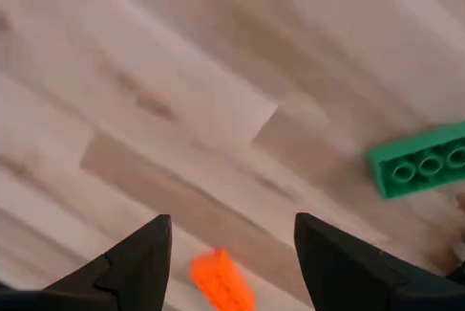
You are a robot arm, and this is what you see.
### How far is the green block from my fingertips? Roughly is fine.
0.16 m

